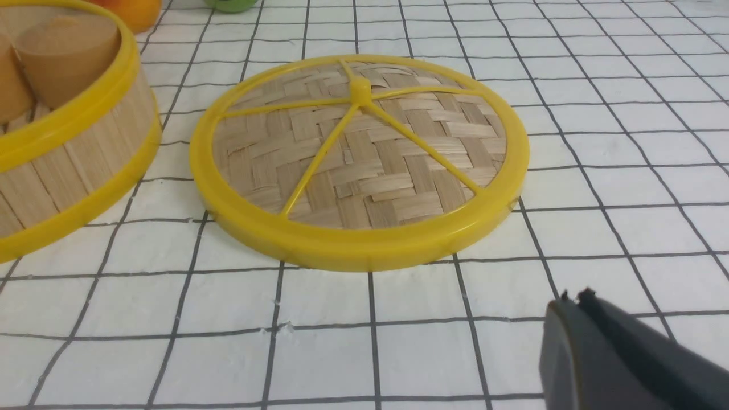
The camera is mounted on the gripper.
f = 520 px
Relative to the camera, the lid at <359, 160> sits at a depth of 0.300 metres.
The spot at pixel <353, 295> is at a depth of 0.267 metres.
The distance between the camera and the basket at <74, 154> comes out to 0.285 metres.
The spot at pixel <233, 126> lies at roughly 0.341 metres from the camera.
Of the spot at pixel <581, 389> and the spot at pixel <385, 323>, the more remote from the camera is the spot at pixel <385, 323>.
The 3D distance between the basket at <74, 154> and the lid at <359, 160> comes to 0.157 metres.
